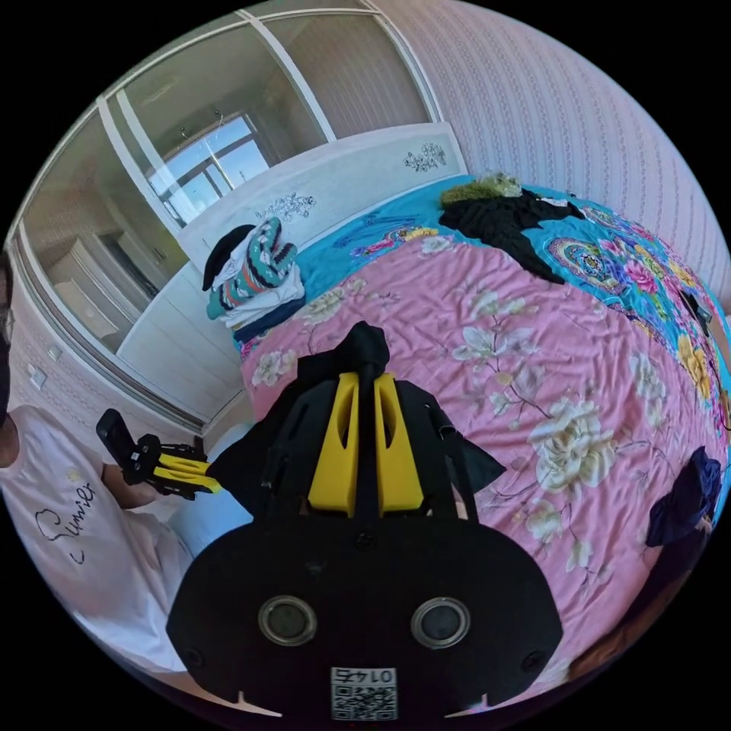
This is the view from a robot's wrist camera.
(1) Say the depth of pixel (x=419, y=233). Roughly is fine.
Solution: Approximately 0.75 m
(2) Estimate the distance from the camera to pixel (x=343, y=234). Roughly is fine.
Solution: Approximately 1.00 m
(3) What distance is pixel (x=469, y=396) from the camera at? Roughly is fine.
Solution: Approximately 0.36 m
(4) How far off is pixel (x=292, y=504) from whoever took this picture? Roughly is fine.
Solution: Approximately 0.06 m
(5) Give me the depth of pixel (x=432, y=271). Roughly is fine.
Solution: Approximately 0.57 m
(6) In this picture, how far from the camera is pixel (x=525, y=214)? Roughly is fine.
Solution: Approximately 0.57 m
(7) Camera-to-pixel (x=442, y=366) range? Roughly is fine.
Solution: Approximately 0.41 m
